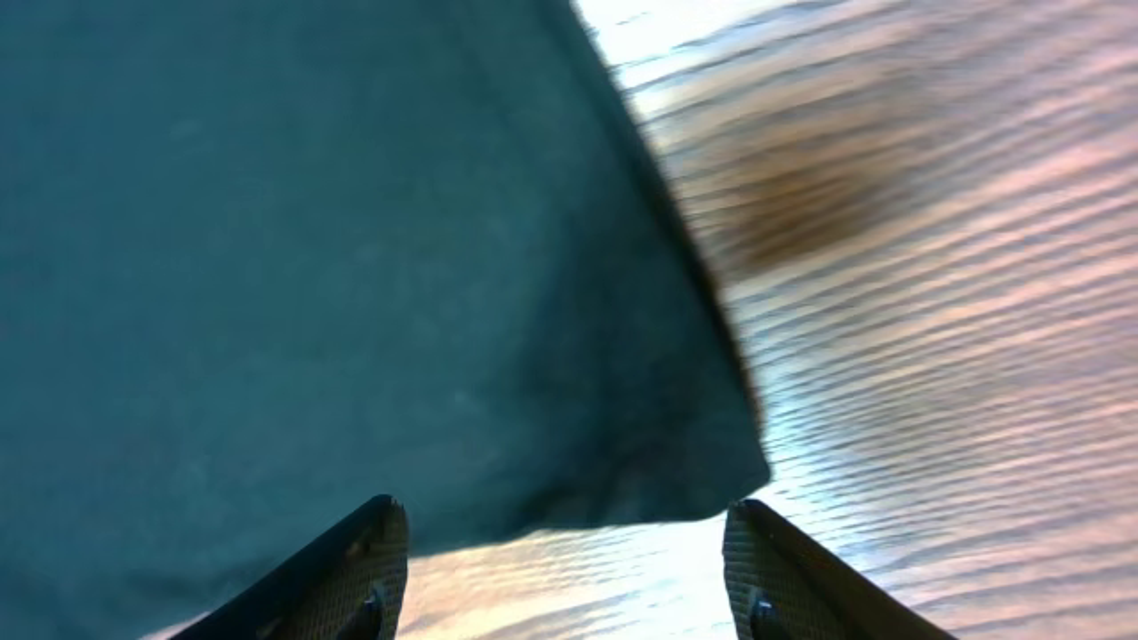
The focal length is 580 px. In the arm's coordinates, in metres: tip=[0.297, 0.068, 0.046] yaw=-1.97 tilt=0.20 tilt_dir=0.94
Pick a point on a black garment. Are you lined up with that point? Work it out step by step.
Black garment: at (352, 294)
Spot straight below the gripper: (606, 377)
Gap right in the image: about -0.068 m
Gap up in the image: about 0.016 m
Image right, in the arm's axes = (cos(yaw), sin(yaw)) = (cos(-1.97), sin(-1.97)) = (-0.389, -0.921)
Image up, in the arm's axes = (-sin(yaw), cos(yaw)) = (0.921, -0.389)
Move = gap right * image right + gap up * image up = -0.068 * (-0.389, -0.921) + 0.016 * (0.921, -0.389) = (0.041, 0.056) m
Target = tip + move = (0.297, 0.068) + (0.041, 0.056) = (0.338, 0.124) m
Length of the move = sqrt(0.041^2 + 0.056^2) = 0.069 m
Lined up (within 0.02 m)? 0.069 >= 0.02, so no
